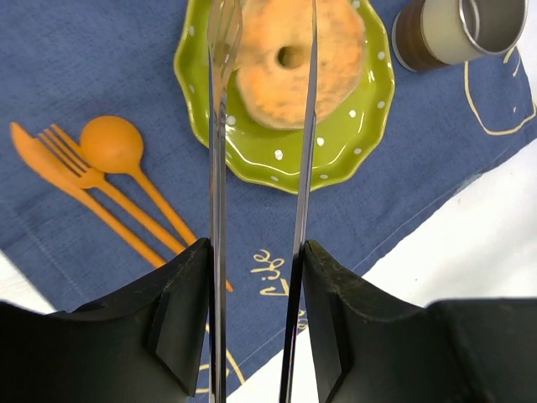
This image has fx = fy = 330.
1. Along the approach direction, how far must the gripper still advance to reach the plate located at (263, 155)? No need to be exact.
Measured along the approach axis, the fingertips are short of the plate by 0.13m.
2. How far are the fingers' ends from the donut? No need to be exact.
The separation between the fingertips and the donut measures 0.14m.
